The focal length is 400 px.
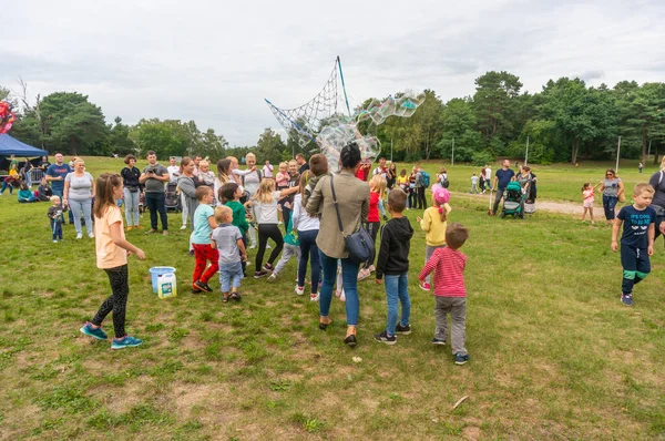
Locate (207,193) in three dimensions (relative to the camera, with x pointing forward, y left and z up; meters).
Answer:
(6.27, 1.95, 0.42)

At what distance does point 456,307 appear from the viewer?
4270 mm

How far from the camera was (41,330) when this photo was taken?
479 cm

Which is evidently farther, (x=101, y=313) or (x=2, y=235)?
(x=2, y=235)

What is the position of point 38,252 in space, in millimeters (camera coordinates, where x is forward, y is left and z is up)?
(8492, 6228, -669)

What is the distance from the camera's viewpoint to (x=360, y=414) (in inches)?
131

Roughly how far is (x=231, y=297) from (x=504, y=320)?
380 cm

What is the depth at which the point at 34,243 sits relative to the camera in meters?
9.30

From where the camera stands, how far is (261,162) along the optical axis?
2859 inches

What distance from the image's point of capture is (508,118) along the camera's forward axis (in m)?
78.4

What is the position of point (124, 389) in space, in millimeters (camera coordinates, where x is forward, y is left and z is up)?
(3633, 1882, -1530)

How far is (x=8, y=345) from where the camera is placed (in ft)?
14.5

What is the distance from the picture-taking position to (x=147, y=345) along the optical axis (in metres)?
4.48

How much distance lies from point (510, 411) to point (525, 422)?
0.50 feet

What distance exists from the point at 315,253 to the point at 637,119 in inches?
3159

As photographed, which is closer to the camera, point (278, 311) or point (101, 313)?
point (101, 313)

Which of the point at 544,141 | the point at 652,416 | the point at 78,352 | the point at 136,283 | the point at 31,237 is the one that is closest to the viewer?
the point at 652,416

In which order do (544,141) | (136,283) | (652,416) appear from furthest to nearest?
(544,141)
(136,283)
(652,416)

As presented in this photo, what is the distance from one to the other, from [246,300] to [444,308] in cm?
293

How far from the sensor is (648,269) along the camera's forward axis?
224 inches

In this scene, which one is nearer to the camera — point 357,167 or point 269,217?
point 357,167

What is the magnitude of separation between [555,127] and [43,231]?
2991 inches

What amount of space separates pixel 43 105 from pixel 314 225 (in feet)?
252
